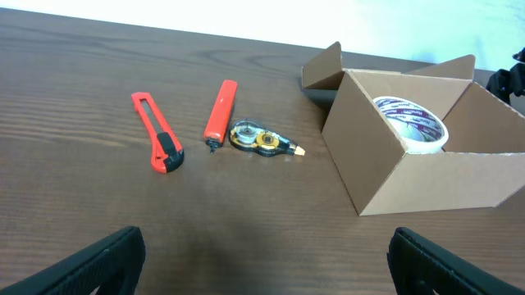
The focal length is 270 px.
Compute the distance along the gripper's forward axis from the finger tips to the red box cutter at (166, 147).
Options: 105 mm | 57 mm | 31 mm | 191 mm
Answer:
191 mm
What is the lateral distance, with direction, from the gripper tips to the red box cutter at (166, 147)?
Options: 107 mm right | 107 mm left
Answer:
107 mm left
